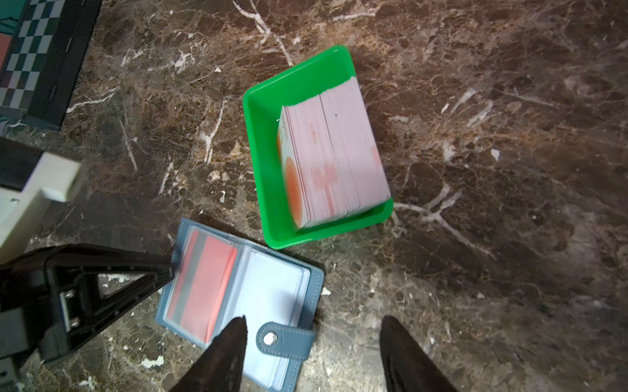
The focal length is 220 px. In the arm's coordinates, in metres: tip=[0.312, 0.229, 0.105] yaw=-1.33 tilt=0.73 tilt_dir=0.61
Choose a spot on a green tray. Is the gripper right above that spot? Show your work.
Green tray: pixel (258, 135)
Going straight down, the gripper lands at: (346, 292)
Offset right in the picture ≈ -0.065 m
Offset up in the picture ≈ 0.120 m
Picture right, in the arm's axes = (cos(yaw), sin(yaw)) = (cos(-1.33), sin(-1.33)) = (0.238, -0.971)
Picture up, in the arm's axes = (-sin(yaw), cos(yaw)) = (0.971, 0.238)
Move = offset right × picture right + offset up × picture up = -0.065 × (0.238, -0.971) + 0.120 × (0.971, 0.238) = (0.101, 0.092) m
Target = tip + move = (0.312, 0.229) + (0.101, 0.092) = (0.413, 0.321) m
Length of the move = √(0.101² + 0.092²) = 0.137 m
Lined up (within 0.02 m)? 0.137 ≥ 0.02, so no
